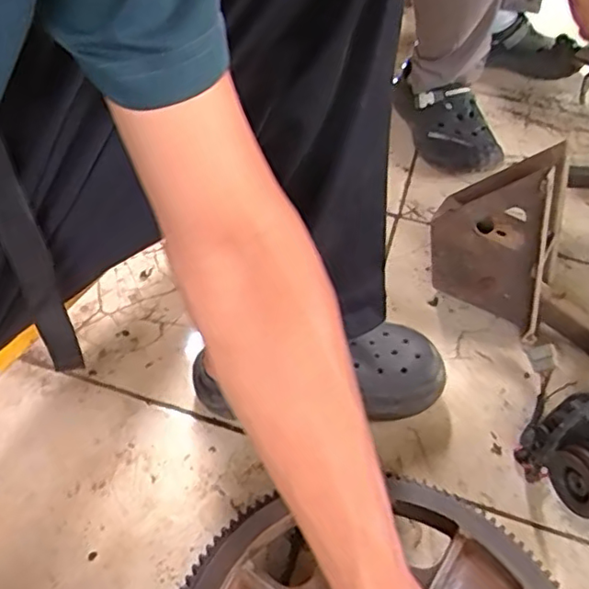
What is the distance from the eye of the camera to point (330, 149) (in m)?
0.434

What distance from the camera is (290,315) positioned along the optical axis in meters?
0.304

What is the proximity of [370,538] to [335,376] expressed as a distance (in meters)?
0.090

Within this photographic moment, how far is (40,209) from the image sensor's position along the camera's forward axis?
378 millimetres

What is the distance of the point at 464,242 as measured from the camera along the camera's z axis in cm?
73.0

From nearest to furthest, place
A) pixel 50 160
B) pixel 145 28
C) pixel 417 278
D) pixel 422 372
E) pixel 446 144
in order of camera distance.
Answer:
pixel 145 28 → pixel 50 160 → pixel 422 372 → pixel 417 278 → pixel 446 144

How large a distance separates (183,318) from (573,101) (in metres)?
0.927

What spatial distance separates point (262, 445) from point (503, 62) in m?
1.195

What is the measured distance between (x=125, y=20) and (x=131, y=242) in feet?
0.791

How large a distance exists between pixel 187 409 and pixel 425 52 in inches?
24.90

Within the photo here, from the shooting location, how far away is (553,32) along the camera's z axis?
42.50 inches

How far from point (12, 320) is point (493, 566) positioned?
424mm

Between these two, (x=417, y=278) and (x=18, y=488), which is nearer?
(x=18, y=488)

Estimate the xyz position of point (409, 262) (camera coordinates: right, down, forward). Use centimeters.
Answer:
(15.9, -4.5, 83.6)

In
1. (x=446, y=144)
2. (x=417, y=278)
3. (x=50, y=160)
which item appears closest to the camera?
(x=50, y=160)

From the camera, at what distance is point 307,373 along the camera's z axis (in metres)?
0.308

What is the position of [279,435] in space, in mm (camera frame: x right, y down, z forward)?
(-8, 73, 320)

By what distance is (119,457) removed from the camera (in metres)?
0.634

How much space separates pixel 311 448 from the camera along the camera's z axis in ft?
1.031

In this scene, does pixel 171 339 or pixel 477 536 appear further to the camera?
pixel 171 339

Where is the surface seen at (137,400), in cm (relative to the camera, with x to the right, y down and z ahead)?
(-17.6, 11.8, 68.1)

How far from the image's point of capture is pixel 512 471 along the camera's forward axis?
2.182 ft

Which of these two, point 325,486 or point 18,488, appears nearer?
point 325,486
